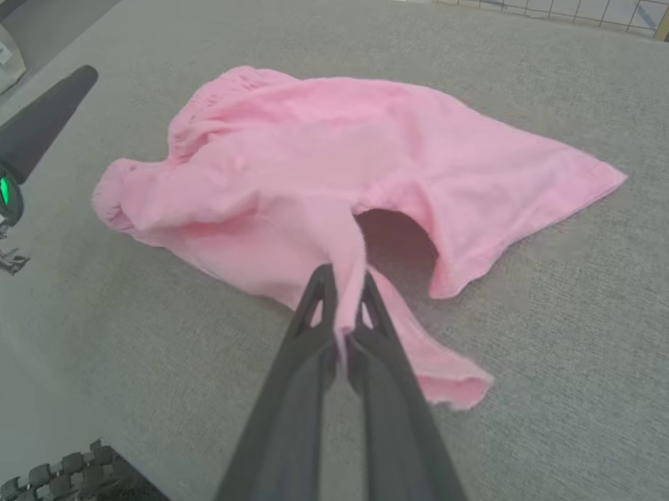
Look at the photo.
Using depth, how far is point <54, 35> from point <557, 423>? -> 183.5 cm.
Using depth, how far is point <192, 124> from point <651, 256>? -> 32.6 cm.
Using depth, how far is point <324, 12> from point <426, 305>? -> 36.2 cm.
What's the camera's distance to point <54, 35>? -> 136.3 cm.
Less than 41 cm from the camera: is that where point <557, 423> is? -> Yep.
